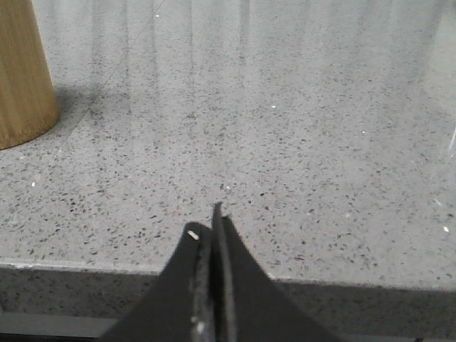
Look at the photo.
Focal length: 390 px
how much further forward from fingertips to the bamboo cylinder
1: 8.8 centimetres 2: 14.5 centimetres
2
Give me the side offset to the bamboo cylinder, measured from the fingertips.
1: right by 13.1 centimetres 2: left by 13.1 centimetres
2
